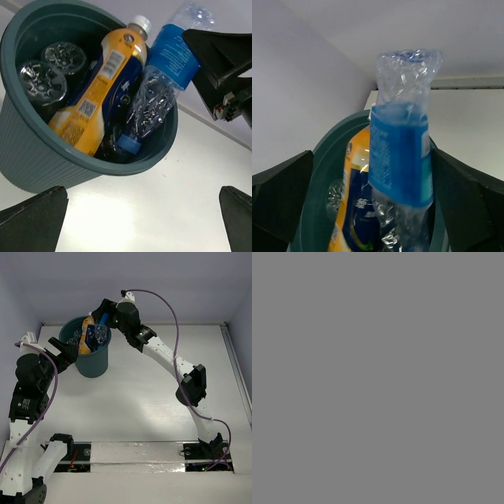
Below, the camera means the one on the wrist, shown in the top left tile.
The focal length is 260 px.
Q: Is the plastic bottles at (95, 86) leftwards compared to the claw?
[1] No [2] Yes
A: 2
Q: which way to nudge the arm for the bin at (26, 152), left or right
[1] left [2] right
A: 1
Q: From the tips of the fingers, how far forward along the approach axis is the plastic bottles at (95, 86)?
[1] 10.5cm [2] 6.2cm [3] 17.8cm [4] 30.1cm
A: 3
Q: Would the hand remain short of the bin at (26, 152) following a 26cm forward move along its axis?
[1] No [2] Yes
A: 1
